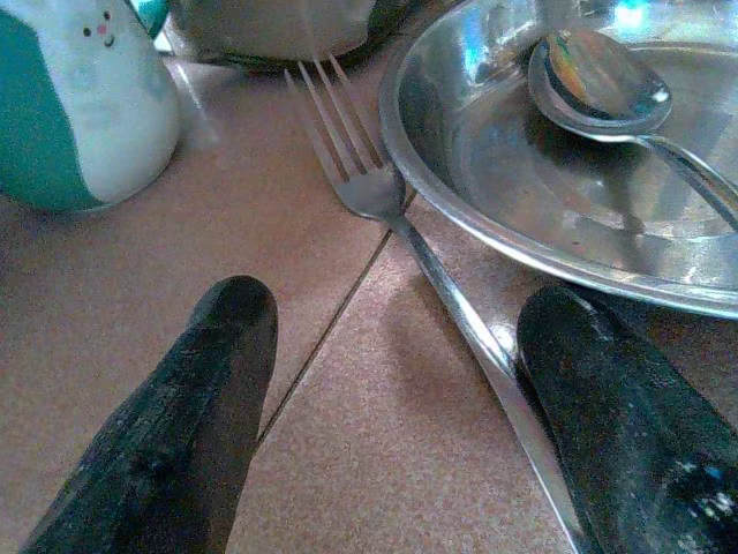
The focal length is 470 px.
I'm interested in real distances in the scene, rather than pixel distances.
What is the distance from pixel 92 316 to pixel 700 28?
22.4 cm

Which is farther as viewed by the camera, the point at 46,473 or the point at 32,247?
the point at 32,247

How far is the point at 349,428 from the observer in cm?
11.1

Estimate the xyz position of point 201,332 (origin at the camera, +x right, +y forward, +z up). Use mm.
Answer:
(-29, 79, -10)

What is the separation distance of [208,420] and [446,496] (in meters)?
0.057

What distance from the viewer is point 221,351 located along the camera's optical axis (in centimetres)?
7.4

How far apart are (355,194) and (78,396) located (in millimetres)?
105

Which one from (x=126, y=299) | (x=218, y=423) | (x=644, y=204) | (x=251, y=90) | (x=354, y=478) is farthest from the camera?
(x=251, y=90)

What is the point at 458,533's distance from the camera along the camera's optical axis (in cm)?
9.2

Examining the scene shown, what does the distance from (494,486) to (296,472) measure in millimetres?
45

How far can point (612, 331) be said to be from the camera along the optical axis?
7.7 centimetres

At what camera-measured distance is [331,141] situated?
0.181m

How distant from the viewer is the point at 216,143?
0.196m

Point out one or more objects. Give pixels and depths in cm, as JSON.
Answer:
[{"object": "spoon", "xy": [593, 84], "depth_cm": 14.1}, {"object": "steel fork", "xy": [371, 192], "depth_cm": 15.7}]

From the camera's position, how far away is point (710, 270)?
0.110 metres

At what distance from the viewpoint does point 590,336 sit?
3.07 inches

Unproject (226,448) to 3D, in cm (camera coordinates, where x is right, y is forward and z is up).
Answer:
(-2.3, 7.1, -2.6)

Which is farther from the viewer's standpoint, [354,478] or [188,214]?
[188,214]
